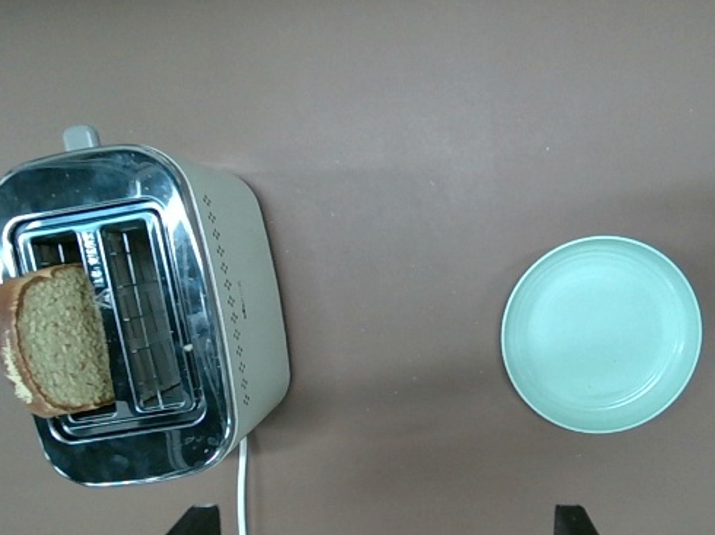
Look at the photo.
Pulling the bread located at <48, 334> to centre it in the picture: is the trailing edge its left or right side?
left

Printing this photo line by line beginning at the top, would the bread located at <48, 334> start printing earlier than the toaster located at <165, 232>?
no

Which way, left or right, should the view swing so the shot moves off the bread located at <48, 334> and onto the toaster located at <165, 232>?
right

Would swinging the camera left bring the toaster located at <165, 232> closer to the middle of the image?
yes

